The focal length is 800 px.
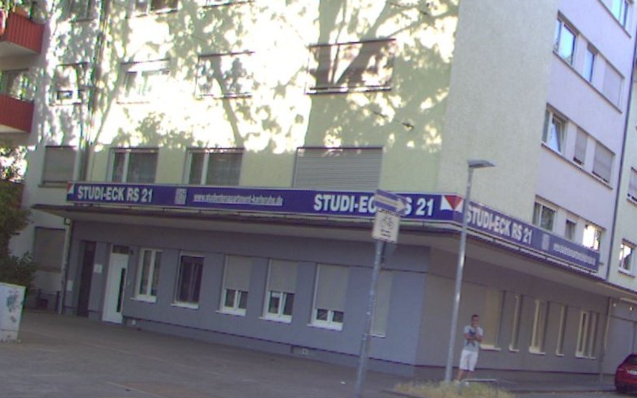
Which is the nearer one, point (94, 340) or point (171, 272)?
point (94, 340)

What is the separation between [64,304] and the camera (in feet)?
92.6

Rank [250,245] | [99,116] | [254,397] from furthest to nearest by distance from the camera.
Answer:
[99,116] → [250,245] → [254,397]

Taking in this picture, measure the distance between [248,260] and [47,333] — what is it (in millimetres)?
5741

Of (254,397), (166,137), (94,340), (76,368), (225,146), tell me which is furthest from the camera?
(166,137)

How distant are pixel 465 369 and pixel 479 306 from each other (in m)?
3.95

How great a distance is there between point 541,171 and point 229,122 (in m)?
9.48

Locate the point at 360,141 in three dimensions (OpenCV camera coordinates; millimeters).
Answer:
(1160, -1423, 21450)

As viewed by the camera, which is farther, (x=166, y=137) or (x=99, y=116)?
(x=99, y=116)

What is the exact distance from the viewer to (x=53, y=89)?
31130 millimetres

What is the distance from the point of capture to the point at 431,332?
63.6 ft

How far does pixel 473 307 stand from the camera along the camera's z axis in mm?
20917

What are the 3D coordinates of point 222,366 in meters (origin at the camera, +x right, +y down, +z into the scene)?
(-1.97, 3.37, 16.88)

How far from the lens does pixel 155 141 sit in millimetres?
26916

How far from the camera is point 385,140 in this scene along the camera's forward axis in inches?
826

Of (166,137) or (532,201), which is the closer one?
(532,201)

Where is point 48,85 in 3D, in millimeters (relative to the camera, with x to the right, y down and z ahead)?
(-8741, -3457, 29054)

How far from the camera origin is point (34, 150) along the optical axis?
31.2m

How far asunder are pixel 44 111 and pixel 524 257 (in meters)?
19.1

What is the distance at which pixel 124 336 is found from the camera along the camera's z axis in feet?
71.3

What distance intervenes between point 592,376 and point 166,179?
640 inches

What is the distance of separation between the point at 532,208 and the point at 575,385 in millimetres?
5710

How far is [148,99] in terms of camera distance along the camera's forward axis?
27.7 meters
